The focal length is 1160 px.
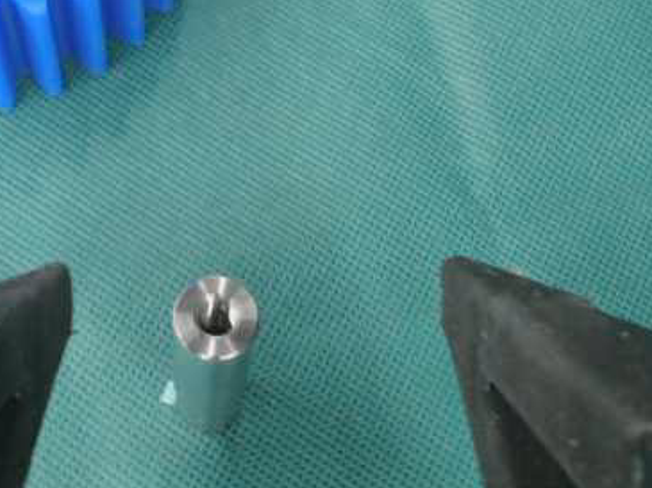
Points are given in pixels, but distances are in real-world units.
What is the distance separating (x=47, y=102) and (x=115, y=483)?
0.204 feet

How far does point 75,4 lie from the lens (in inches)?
6.29

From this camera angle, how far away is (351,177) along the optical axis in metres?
0.187

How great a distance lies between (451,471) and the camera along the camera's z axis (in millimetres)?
172

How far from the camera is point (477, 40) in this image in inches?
7.83

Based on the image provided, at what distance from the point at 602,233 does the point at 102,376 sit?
0.268 feet

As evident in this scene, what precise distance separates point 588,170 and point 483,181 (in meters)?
0.018

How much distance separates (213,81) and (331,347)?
4.9 cm

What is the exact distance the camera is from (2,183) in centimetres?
18.0

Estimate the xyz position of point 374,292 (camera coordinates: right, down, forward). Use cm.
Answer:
(0.7, 0.7, 18.1)

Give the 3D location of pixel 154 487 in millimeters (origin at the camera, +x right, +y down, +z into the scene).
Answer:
(-25, 35, 167)

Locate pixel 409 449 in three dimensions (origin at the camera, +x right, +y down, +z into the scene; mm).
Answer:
(12, 30, 173)

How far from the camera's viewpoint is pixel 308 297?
0.589ft

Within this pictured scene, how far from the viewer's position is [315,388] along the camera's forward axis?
0.175m

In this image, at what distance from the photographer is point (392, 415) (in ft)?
0.572

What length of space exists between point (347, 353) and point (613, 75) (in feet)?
0.220

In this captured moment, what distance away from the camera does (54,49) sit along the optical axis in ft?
0.545
